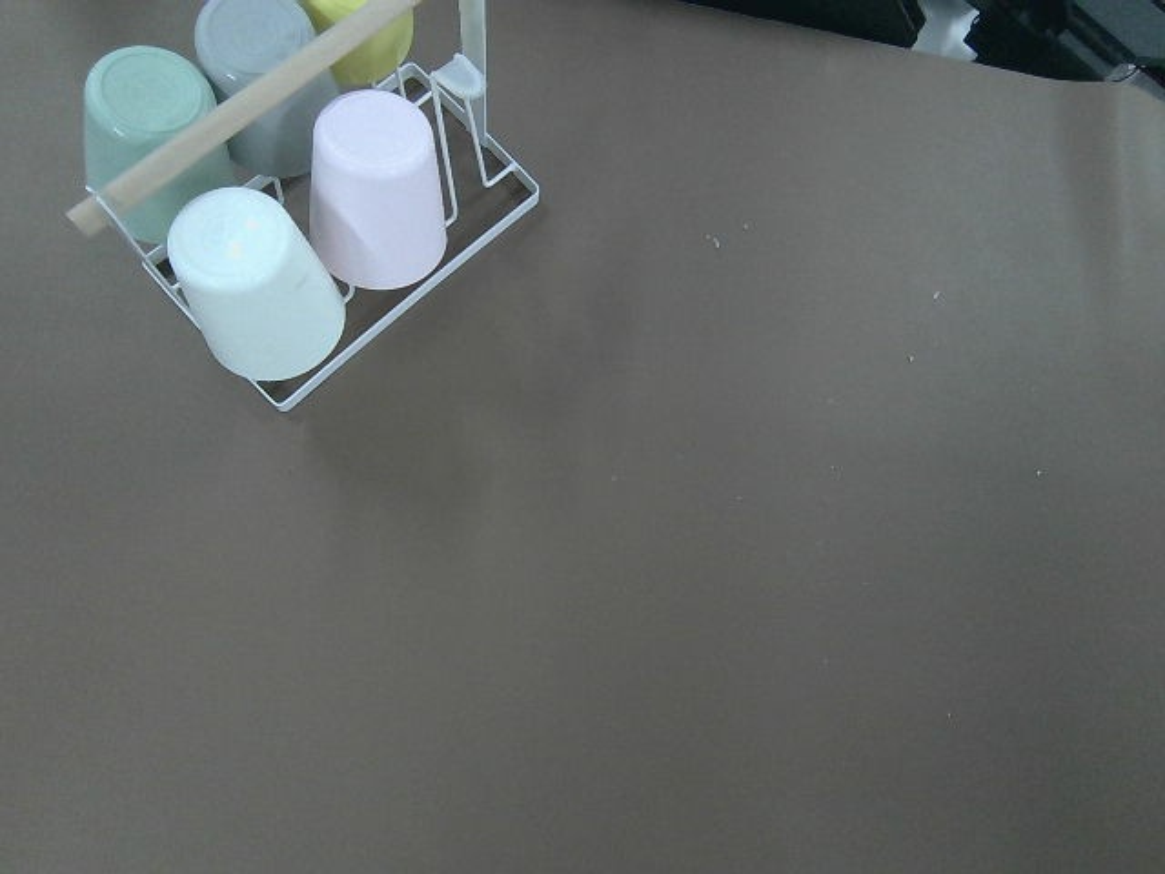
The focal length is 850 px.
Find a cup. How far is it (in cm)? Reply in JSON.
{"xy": [264, 301], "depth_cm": 40.4}
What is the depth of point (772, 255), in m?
0.61
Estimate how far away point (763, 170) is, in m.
0.62
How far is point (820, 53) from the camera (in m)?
0.65
